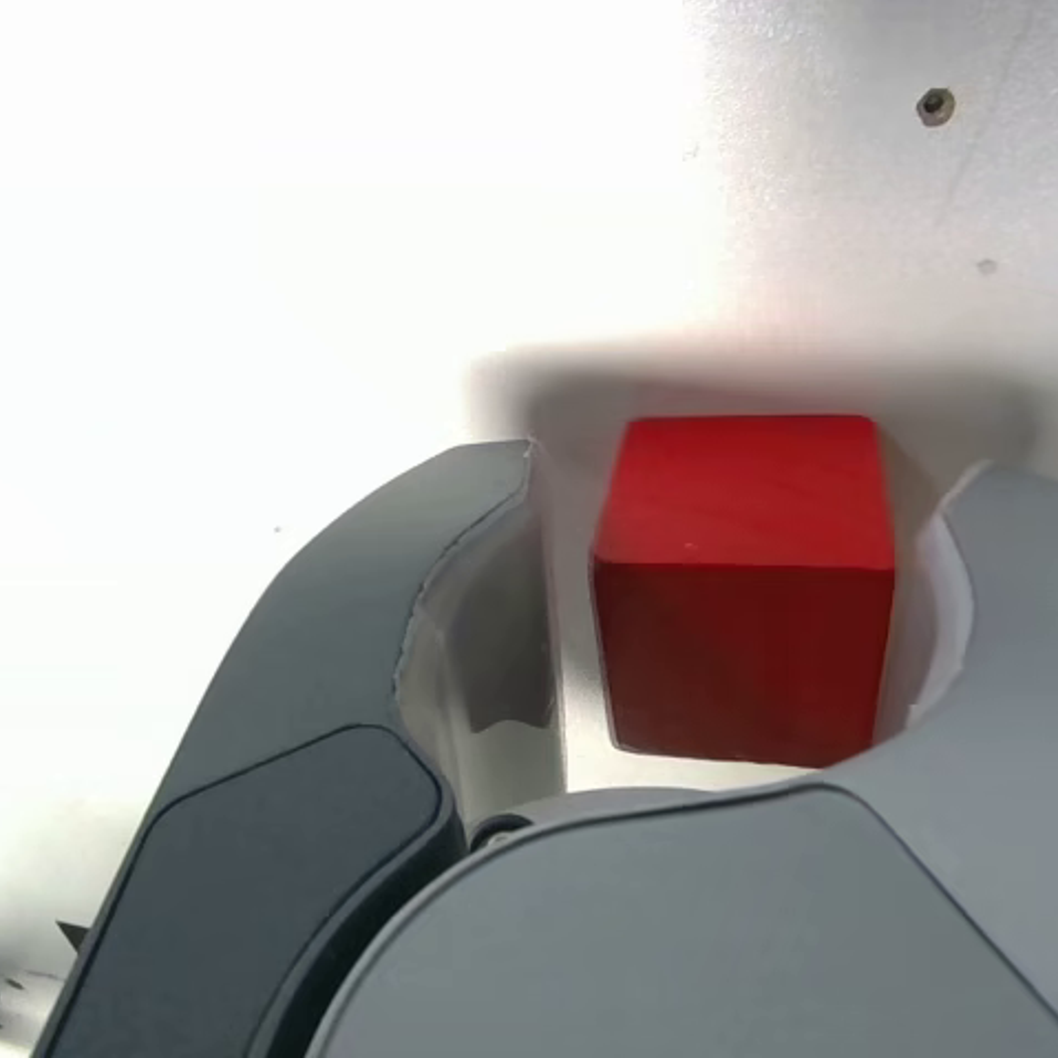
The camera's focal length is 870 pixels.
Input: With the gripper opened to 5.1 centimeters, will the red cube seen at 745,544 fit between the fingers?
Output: Yes.
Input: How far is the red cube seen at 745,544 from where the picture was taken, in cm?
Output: Approximately 11.4 centimeters.
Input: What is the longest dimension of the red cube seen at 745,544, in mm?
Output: Approximately 54 millimeters.
